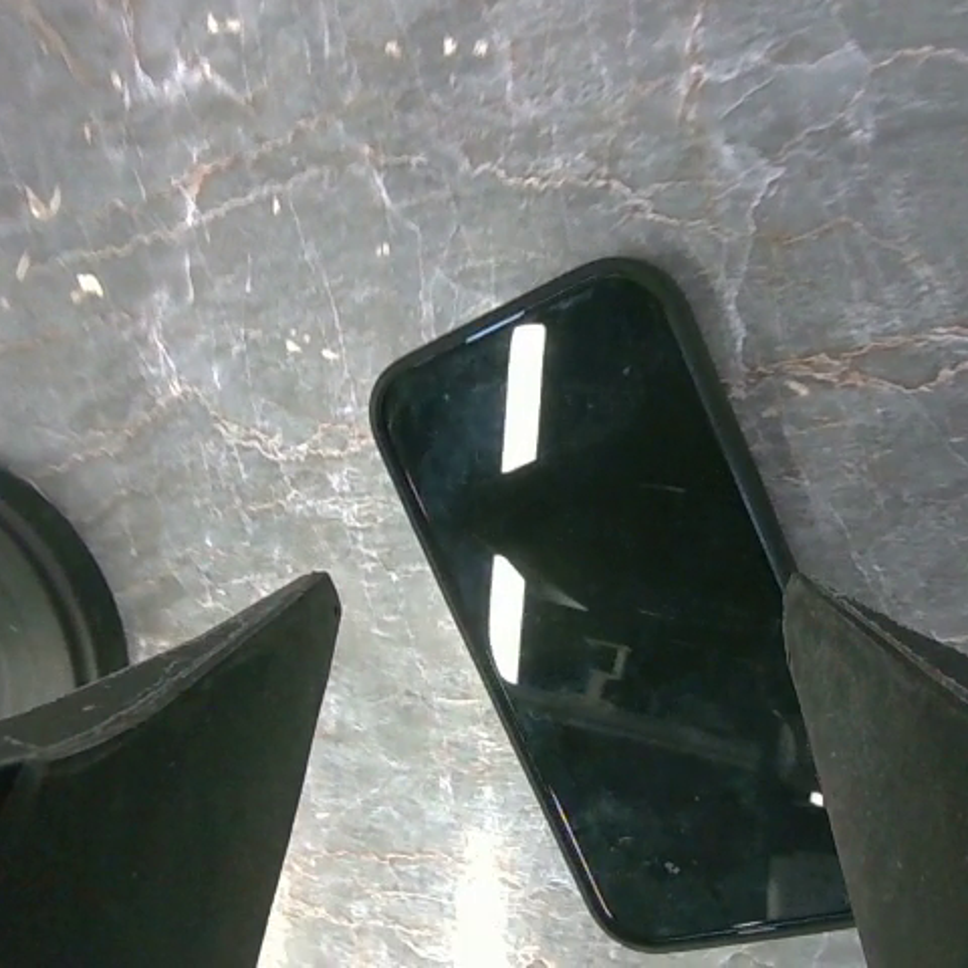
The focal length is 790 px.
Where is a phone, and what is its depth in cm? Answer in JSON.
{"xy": [565, 454], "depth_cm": 17.0}
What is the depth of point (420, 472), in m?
0.180
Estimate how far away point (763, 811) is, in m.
0.174
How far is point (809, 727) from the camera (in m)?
0.135
